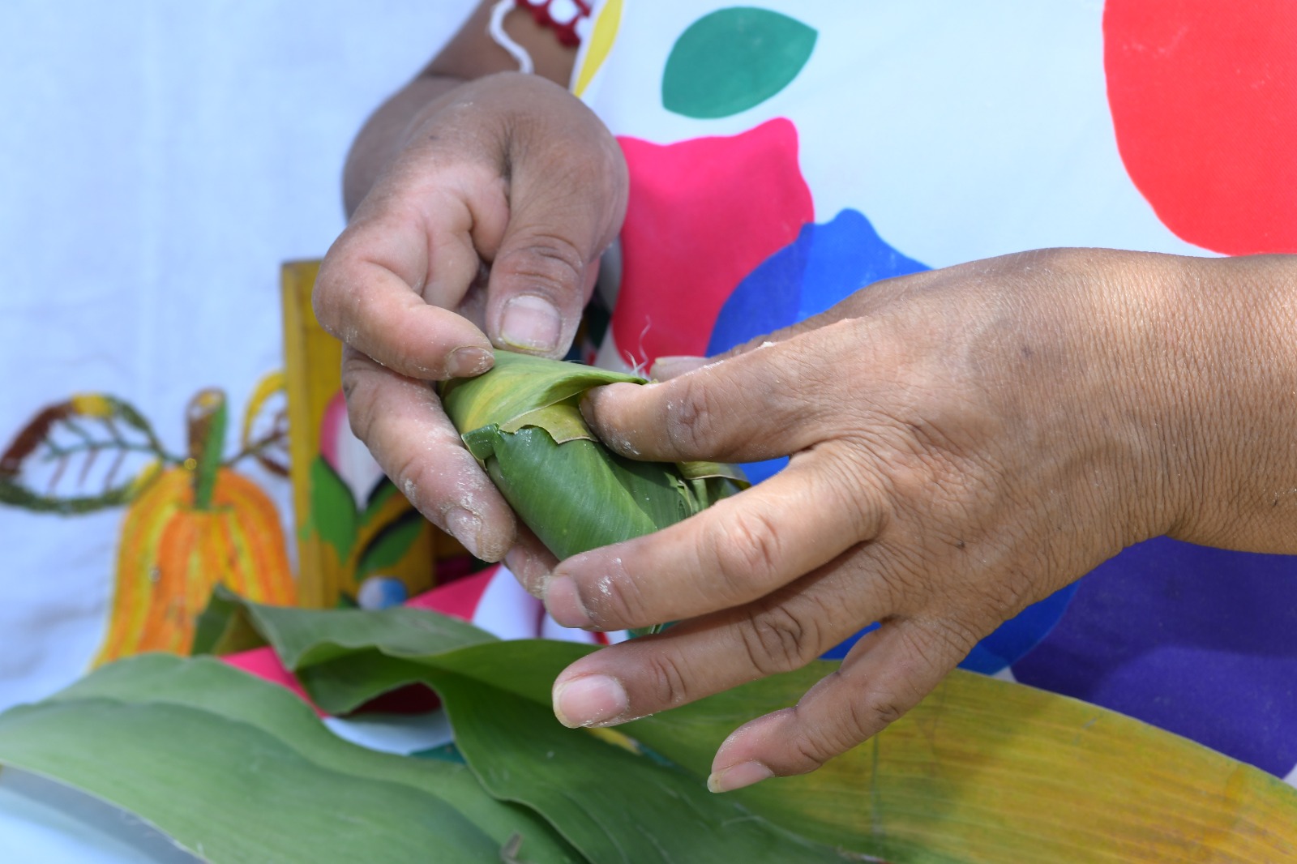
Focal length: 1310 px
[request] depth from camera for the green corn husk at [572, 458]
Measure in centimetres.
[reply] 30.9 cm
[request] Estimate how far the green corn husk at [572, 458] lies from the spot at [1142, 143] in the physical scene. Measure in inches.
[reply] 7.0 in
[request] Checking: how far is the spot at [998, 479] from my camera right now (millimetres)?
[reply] 291 mm
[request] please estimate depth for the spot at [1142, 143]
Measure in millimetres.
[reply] 353 mm
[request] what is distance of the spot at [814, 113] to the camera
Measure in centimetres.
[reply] 40.1 cm
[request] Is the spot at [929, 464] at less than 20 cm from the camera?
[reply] no
